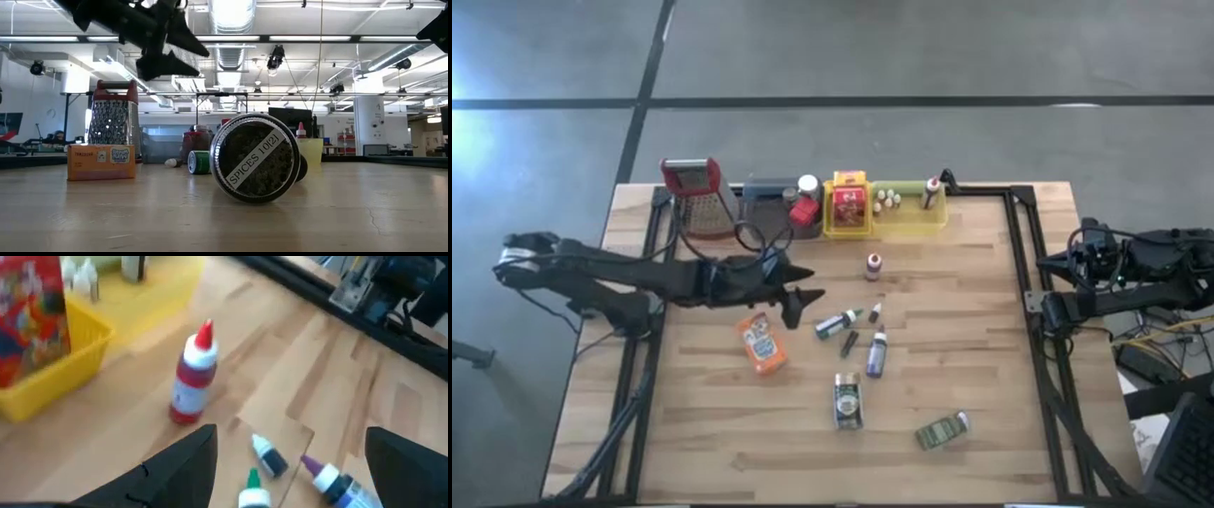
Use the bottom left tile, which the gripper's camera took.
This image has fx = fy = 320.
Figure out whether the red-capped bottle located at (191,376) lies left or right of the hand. The answer is left.
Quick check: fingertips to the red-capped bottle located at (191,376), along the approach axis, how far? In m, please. That'd be 0.160 m.
